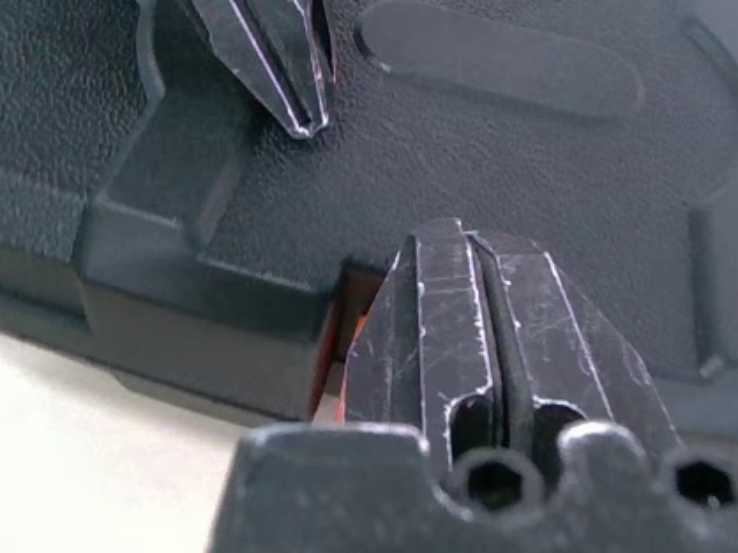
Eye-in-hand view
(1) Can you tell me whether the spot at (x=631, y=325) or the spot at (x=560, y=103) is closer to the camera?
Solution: the spot at (x=631, y=325)
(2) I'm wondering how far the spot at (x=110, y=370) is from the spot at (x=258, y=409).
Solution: 3.3 cm
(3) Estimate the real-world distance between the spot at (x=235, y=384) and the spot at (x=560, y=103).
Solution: 8.6 cm
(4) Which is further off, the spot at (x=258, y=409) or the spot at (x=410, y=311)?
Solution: the spot at (x=258, y=409)
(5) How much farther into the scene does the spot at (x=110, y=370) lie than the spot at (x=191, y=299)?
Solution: 2.8 cm
